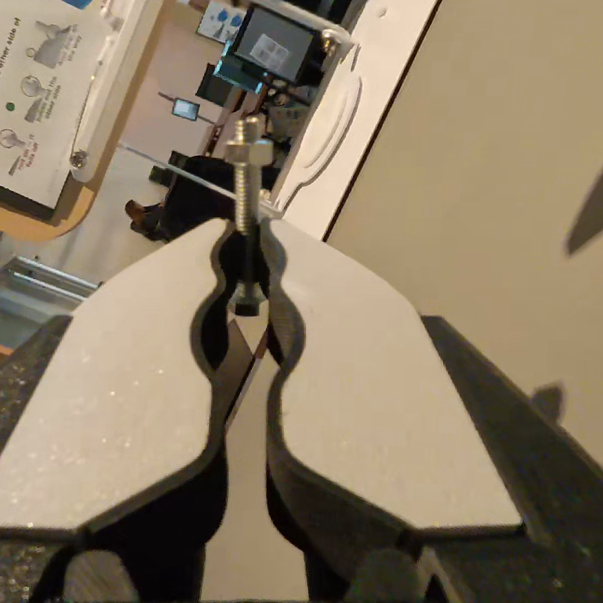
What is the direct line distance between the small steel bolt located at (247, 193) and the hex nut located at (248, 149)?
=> roughly 10 mm
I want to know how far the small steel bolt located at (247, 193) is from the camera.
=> roughly 118 mm
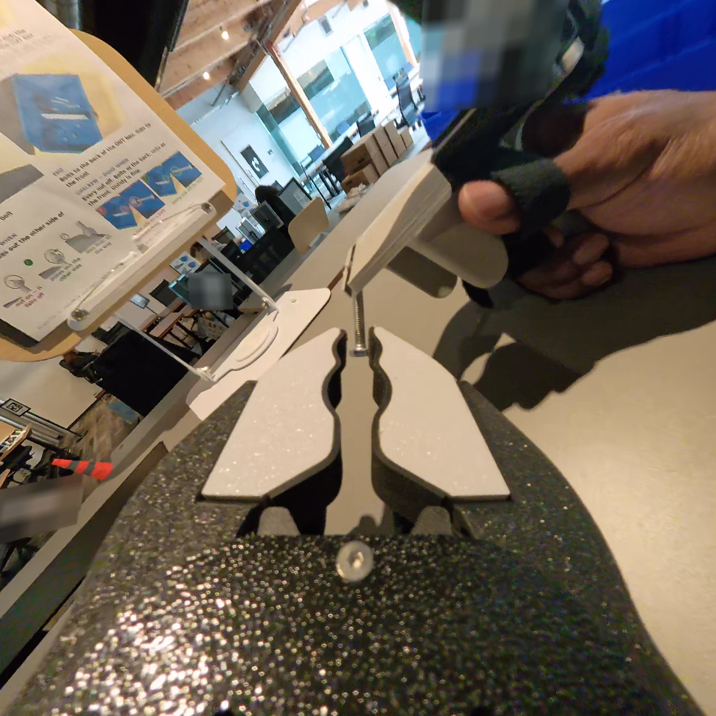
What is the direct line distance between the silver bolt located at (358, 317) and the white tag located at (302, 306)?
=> roughly 302 mm
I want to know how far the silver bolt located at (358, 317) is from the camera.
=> roughly 134 mm
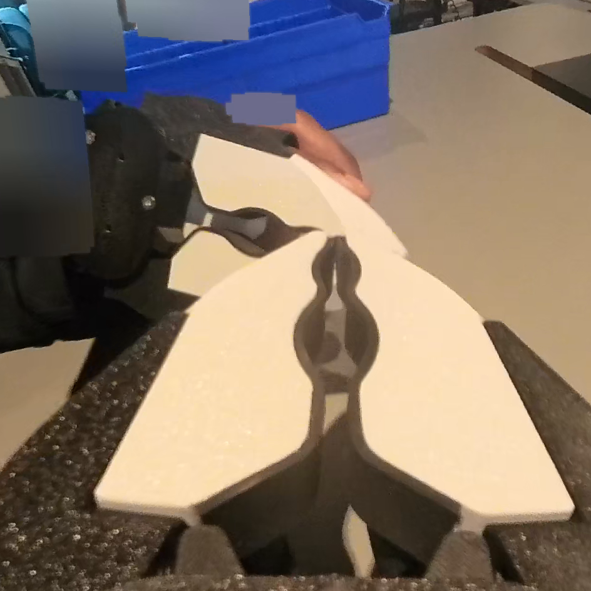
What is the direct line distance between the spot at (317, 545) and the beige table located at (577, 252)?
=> roughly 215 mm
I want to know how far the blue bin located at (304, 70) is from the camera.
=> roughly 450 mm
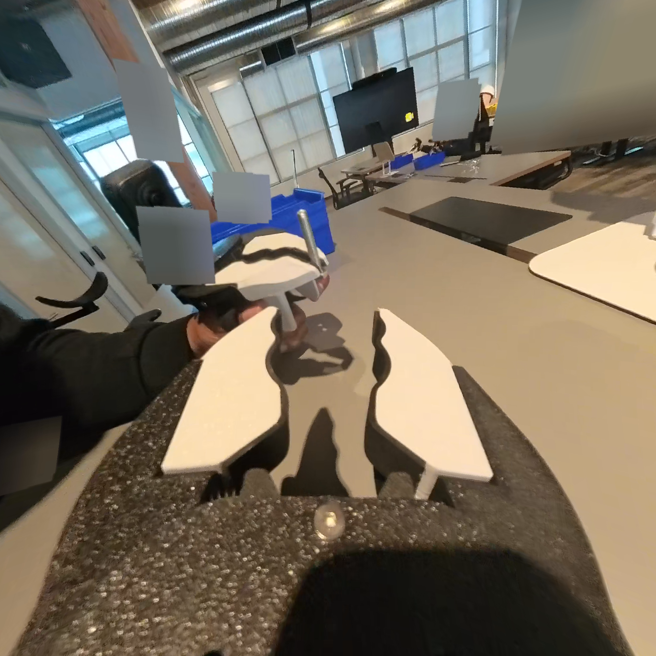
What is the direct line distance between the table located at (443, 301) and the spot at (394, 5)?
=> roughly 7015 mm
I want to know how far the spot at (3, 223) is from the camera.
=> roughly 2114 mm
